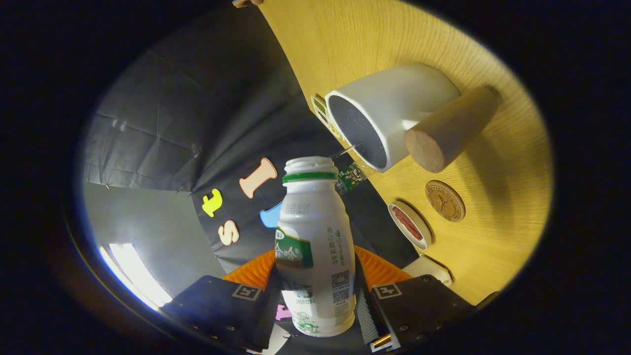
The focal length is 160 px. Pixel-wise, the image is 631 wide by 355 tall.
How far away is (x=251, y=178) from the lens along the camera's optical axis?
0.991 meters

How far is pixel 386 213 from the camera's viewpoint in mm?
743

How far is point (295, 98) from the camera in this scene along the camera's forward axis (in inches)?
34.48

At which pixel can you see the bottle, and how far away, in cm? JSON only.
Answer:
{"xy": [315, 246], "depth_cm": 8.9}

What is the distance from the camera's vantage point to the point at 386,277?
0.254 ft

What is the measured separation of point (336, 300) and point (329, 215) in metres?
0.071

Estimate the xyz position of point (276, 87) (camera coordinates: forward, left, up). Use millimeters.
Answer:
(765, 264, 655)

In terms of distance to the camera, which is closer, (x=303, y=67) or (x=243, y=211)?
(x=303, y=67)

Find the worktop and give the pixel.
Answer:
[493,236]

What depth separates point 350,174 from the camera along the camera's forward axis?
16.12 inches

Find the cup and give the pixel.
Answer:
(389, 113)

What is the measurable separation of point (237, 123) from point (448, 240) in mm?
1196

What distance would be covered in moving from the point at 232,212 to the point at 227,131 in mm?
645

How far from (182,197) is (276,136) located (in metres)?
1.268

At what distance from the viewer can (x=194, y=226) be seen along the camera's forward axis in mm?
1143

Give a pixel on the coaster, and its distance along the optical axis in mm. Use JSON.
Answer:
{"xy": [445, 200], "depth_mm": 206}

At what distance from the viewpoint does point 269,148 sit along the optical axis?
0.987m

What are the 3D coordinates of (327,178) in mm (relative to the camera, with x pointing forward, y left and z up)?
(103, -4, 4)

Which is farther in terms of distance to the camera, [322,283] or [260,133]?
[260,133]

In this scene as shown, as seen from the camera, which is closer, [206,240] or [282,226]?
[282,226]

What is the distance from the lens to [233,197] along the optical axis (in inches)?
40.12
